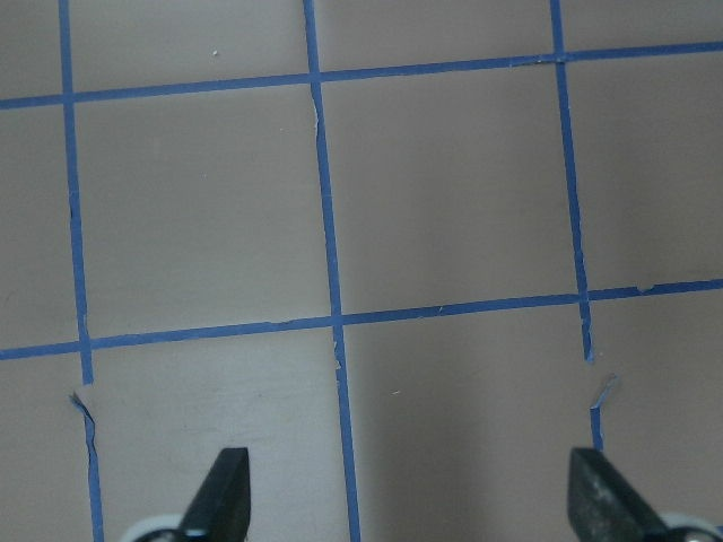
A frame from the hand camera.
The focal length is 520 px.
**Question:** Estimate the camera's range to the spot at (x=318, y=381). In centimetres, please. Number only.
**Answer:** 50.2

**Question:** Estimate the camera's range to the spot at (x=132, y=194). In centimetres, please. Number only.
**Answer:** 50.4

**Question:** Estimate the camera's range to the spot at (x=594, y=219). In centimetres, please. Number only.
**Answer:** 51.5

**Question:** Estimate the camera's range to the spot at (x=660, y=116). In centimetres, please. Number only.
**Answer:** 52.0

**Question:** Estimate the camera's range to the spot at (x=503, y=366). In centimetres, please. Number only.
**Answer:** 50.7

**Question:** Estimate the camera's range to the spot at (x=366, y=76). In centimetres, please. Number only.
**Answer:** 51.4

